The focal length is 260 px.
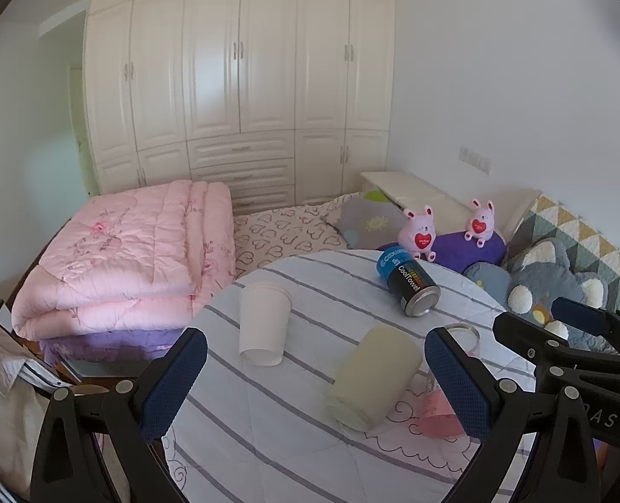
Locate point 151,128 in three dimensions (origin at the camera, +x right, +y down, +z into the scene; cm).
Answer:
(-113.8, -88.4, 149.0)

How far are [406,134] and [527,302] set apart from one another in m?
1.553

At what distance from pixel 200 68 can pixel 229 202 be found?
1042 millimetres

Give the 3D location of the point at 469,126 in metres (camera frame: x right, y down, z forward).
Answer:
(0.895, -0.712, 1.166)

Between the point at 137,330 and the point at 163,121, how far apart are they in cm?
149.1

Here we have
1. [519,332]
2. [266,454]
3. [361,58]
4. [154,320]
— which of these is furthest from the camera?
[361,58]

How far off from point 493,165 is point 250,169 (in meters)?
1.613

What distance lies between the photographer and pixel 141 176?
5.378 feet

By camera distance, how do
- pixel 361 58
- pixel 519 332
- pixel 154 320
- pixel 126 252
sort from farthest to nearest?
pixel 361 58 → pixel 126 252 → pixel 154 320 → pixel 519 332

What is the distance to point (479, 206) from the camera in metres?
0.815

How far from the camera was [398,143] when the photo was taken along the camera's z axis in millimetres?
1886

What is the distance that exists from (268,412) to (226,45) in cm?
199.0

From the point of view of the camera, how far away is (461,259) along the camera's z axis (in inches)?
31.31

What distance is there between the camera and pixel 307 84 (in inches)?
64.46

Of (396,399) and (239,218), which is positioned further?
(239,218)

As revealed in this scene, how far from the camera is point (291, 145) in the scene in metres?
1.867

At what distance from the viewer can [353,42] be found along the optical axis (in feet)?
4.946

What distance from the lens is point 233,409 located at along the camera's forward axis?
0.255 meters

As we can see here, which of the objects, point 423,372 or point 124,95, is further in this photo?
point 124,95

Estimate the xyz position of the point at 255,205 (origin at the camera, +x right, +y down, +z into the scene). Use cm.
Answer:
(-42.7, -36.1, 202.9)

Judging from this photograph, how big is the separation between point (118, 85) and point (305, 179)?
1.675m

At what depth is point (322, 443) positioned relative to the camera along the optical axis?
8.90 inches

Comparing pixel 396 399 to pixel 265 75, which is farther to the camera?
pixel 265 75
